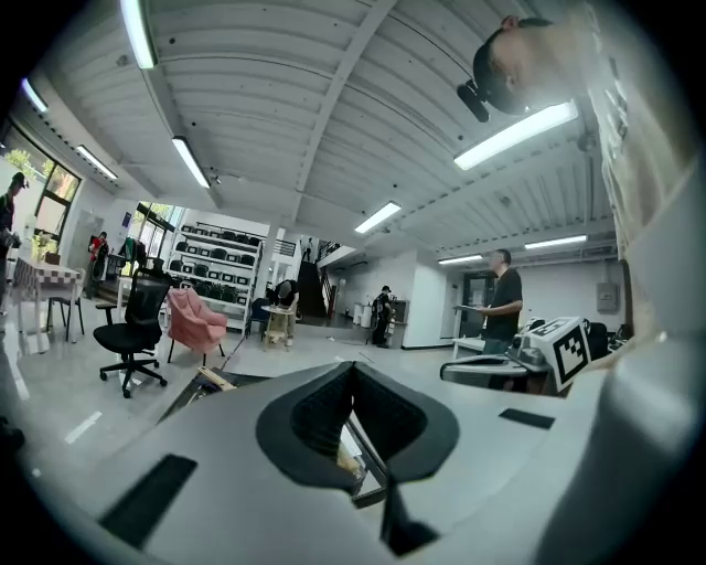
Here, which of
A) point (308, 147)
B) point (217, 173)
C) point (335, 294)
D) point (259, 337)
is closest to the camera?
point (308, 147)

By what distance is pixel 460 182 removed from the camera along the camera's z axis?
6.184 ft

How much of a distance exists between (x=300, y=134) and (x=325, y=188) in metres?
1.06

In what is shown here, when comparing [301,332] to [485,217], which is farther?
[301,332]

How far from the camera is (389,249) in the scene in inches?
194.83

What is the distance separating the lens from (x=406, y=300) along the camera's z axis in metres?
4.39

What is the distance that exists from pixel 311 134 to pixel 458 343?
328.5 cm

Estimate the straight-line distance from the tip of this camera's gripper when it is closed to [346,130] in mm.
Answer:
2205

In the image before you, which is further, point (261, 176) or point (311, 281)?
point (311, 281)

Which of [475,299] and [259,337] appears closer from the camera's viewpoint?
[259,337]

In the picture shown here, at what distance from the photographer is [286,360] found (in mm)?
2357

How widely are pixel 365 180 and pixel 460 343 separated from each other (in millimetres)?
2735

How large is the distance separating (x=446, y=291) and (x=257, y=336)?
5300 mm

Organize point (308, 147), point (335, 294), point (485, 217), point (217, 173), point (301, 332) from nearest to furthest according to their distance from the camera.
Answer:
point (308, 147) < point (217, 173) < point (485, 217) < point (301, 332) < point (335, 294)

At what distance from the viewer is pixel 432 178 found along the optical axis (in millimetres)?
1957

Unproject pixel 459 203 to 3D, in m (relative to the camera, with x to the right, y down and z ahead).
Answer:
(1.614, -1.203, 2.132)

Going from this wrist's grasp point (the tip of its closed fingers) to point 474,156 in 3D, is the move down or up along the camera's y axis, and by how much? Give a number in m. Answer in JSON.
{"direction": "up", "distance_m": 1.207}

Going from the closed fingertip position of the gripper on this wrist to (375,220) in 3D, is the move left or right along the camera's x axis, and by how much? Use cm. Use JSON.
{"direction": "right", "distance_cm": 37.0}

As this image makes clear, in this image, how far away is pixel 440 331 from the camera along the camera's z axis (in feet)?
15.30

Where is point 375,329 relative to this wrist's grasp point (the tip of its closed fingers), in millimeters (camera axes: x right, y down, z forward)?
(584, 1150, 4079)

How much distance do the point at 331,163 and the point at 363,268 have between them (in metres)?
4.18

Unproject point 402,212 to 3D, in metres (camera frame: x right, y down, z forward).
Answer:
(0.945, -1.352, 2.980)

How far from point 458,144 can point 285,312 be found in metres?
3.35

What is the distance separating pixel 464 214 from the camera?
2.58 meters

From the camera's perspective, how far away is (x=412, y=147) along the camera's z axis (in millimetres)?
1549

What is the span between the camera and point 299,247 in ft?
21.13

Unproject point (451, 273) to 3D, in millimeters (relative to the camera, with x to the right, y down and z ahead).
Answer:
(3241, -321, 4985)
